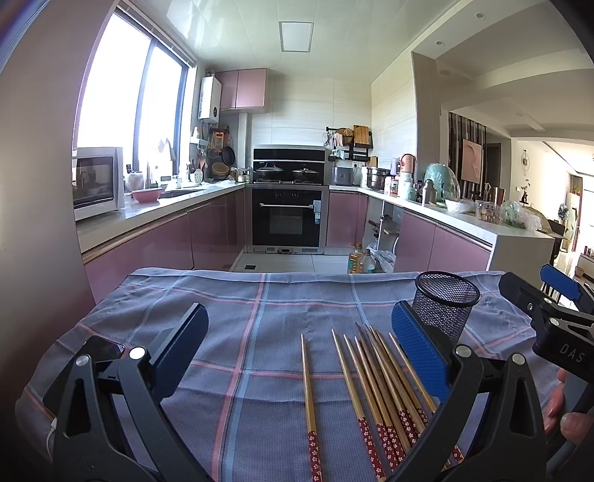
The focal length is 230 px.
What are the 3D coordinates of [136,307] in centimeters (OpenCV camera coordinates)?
(-27.8, 12.5, 29.2)

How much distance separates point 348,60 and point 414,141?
1.713 metres

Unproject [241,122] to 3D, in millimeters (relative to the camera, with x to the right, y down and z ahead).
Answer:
(-1015, -1872, 3403)

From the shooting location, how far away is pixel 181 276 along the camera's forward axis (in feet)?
1.372

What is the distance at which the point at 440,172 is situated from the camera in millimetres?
1748

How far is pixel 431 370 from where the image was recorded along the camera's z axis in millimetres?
61

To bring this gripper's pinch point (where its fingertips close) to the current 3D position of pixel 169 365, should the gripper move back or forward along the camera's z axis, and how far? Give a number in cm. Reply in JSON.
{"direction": "back", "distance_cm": 7.2}

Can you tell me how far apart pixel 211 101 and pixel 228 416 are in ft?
11.469

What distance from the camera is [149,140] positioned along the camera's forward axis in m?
1.719

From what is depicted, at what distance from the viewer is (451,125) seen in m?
2.987

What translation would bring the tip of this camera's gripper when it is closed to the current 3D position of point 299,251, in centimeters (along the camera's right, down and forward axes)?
(-2.6, 23.0, 310.4)

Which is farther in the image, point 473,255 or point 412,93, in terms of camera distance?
point 412,93

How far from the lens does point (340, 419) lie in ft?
0.516

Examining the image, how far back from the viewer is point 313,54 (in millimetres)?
2545

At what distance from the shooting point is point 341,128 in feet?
11.830

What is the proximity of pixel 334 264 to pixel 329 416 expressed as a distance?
274.3 centimetres

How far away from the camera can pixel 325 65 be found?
9.375 ft

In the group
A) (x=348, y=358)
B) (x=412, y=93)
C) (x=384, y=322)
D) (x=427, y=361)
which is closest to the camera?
(x=427, y=361)

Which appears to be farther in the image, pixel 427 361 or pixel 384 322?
pixel 384 322

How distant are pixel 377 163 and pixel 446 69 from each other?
2.050 meters

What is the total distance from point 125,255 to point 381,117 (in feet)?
12.350

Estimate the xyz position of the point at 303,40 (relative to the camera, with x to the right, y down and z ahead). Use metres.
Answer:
(0.036, -2.527, 2.155)

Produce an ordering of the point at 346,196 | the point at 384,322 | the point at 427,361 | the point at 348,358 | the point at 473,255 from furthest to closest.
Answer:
the point at 346,196, the point at 473,255, the point at 384,322, the point at 348,358, the point at 427,361

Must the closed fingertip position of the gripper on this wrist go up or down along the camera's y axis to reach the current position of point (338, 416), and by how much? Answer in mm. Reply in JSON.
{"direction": "down", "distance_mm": 139}

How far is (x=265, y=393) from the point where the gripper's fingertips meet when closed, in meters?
0.147

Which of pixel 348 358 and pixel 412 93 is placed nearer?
pixel 348 358

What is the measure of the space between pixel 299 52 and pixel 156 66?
1.978 meters
